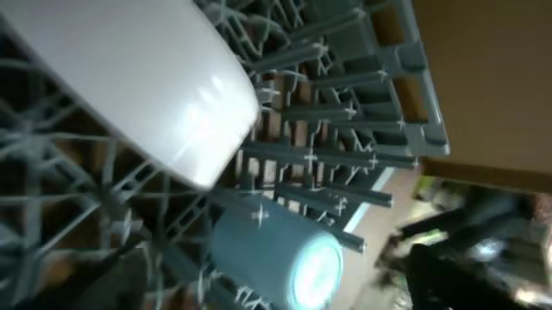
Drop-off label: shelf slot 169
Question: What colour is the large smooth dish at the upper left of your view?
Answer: The large dish is white.

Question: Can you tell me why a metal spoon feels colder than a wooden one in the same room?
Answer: Metal conducts heat away from the hand faster than wood does.

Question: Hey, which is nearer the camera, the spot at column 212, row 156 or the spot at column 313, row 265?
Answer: The spot at column 212, row 156

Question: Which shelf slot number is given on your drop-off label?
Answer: Slot 169

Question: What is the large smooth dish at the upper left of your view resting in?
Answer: A grey pegged rack

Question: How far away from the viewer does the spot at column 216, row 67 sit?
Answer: 11.1 cm

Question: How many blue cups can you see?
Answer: One

